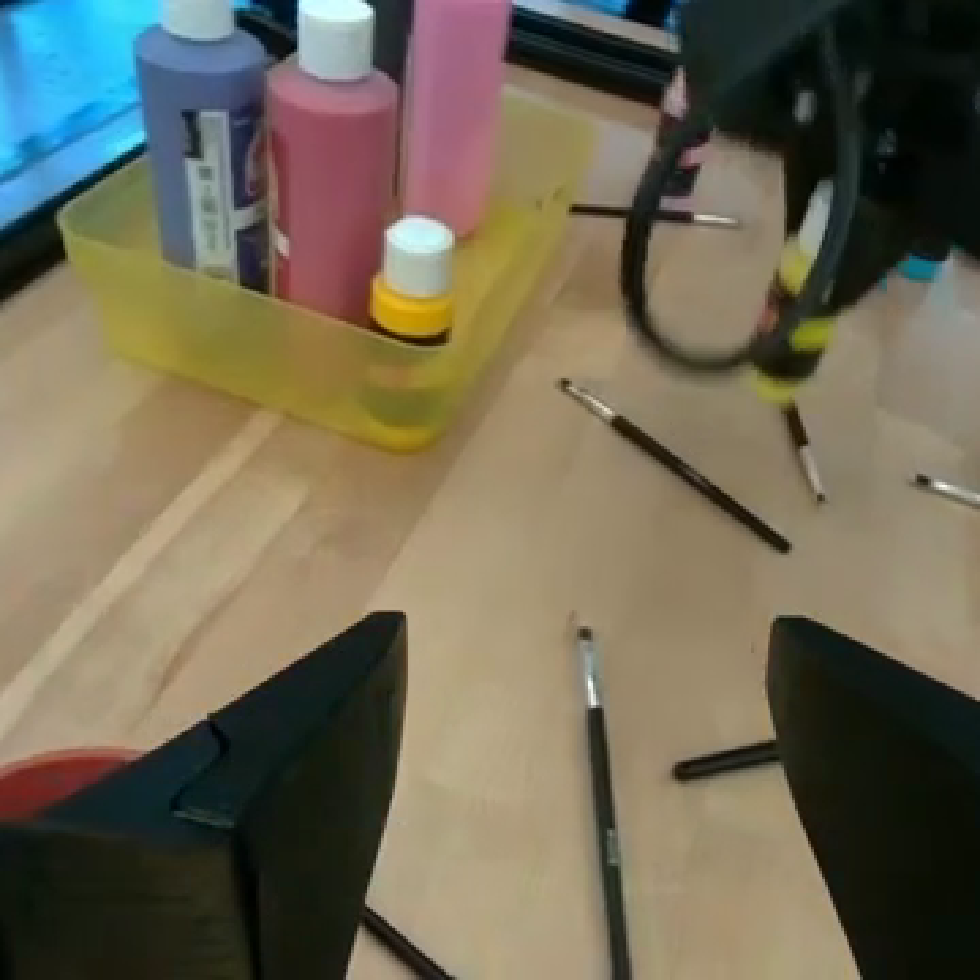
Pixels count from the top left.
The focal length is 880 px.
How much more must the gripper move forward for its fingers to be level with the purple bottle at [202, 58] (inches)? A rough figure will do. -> Roughly 11in.
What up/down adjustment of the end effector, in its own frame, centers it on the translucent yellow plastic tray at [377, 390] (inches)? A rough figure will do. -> The gripper should go 1in down.
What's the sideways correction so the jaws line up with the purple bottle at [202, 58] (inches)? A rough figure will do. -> Looks like 5in left.
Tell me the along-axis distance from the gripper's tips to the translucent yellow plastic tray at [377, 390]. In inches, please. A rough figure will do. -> About 11in.
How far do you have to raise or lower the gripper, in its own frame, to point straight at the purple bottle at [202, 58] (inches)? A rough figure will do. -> The gripper should go 4in up.
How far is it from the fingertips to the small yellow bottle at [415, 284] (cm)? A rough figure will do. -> About 26cm.
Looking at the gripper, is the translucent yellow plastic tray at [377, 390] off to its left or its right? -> Left, as far as I can tell.
